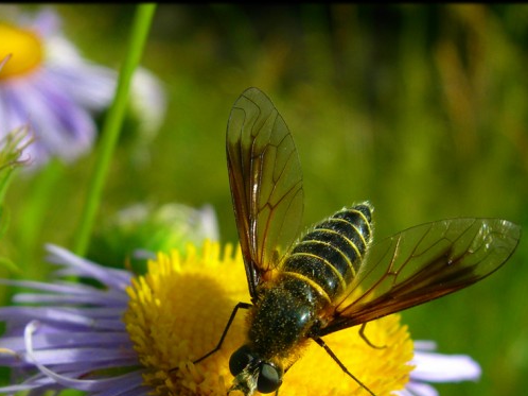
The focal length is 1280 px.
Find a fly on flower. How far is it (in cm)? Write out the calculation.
Location: (329, 257)
Endpoints: (240, 228), (491, 273)
Size in pixels = √((491 - 240)² + (273 - 228)²) = 255 px
Real size ≈ 1.5 cm
Depth = focal length × real size / size in pixels = 1280 × 1.5 / 255 = 7.5 cm
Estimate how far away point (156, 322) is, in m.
0.077
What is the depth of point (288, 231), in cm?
8.2
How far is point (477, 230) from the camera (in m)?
0.072
